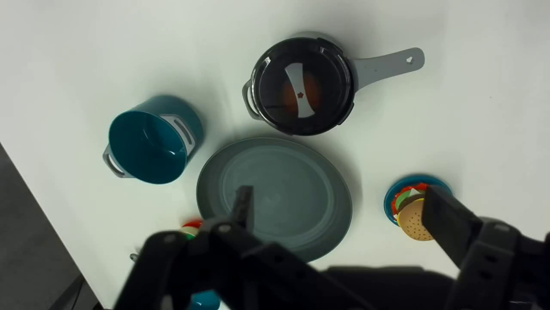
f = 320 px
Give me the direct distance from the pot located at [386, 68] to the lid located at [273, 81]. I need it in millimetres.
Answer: 122 mm
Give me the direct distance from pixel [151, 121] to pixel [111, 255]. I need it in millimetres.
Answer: 375 mm
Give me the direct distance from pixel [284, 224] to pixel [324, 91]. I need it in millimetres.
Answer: 285 mm
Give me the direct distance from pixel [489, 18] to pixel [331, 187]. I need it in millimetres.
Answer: 291 mm
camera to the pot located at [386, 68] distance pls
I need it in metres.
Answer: 0.336 m
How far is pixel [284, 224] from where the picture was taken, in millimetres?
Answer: 555 mm
